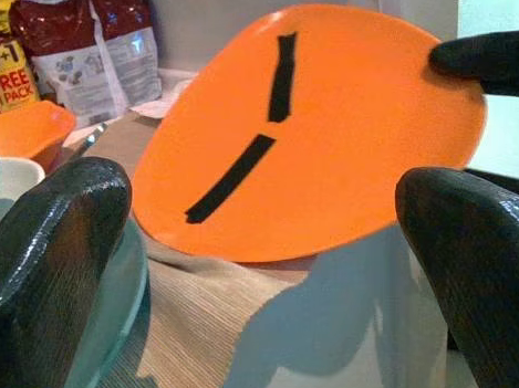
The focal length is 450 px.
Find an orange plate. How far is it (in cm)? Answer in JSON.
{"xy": [374, 115], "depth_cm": 28.5}
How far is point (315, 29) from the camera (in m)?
0.349
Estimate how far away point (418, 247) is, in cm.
9.3
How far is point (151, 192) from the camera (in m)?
0.324
